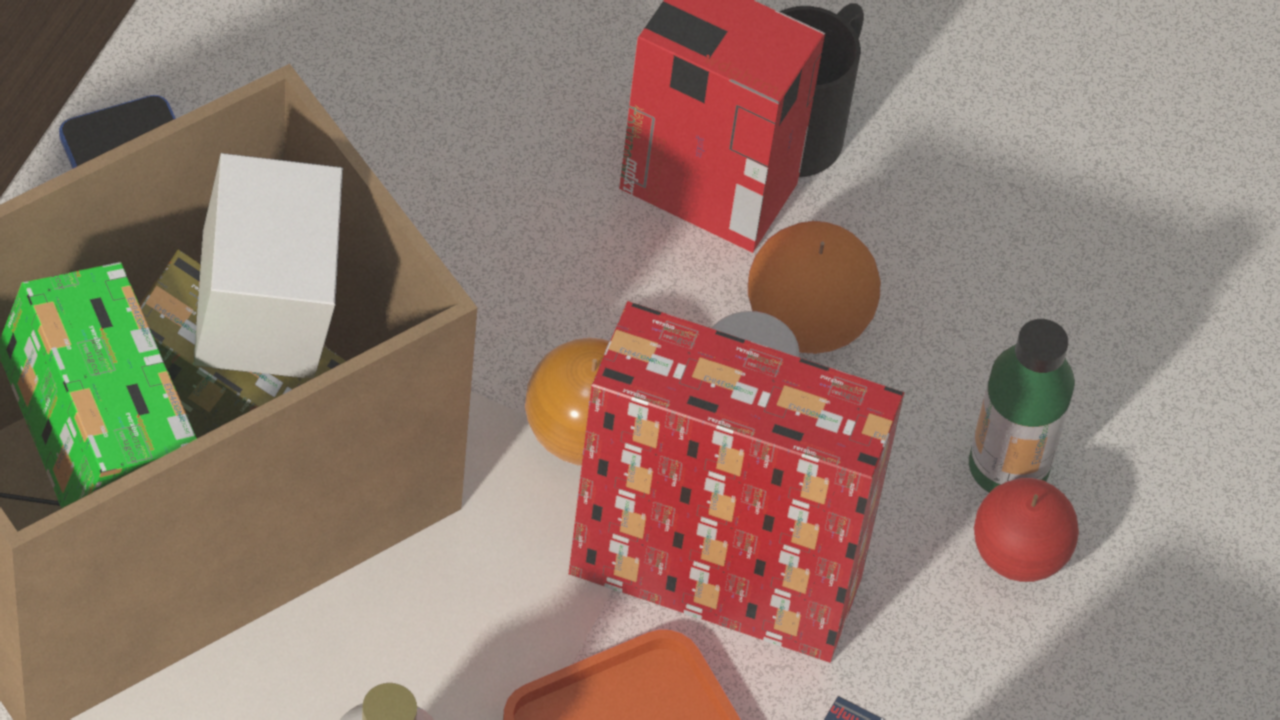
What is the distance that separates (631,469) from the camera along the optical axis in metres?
2.567

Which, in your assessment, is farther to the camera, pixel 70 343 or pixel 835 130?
pixel 835 130

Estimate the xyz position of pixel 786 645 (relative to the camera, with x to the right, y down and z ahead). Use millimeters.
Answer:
(87, 170, 2666)

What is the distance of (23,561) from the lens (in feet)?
7.978

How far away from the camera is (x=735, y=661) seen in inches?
104.83

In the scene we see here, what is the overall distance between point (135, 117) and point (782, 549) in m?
0.543

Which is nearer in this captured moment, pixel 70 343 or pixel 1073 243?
pixel 70 343

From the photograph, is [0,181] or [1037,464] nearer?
[1037,464]

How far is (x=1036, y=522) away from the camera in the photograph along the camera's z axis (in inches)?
104.91

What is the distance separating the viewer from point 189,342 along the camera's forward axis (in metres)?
2.564

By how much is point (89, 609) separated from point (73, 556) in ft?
0.218

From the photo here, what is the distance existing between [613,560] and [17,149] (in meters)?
0.883

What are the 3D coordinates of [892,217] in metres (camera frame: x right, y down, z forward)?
(0.161, -0.091, 2.848)

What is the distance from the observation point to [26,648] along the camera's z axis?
2.509 meters

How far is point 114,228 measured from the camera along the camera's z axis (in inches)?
102.83

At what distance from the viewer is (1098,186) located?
287.3 centimetres

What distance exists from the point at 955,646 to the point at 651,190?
0.363m
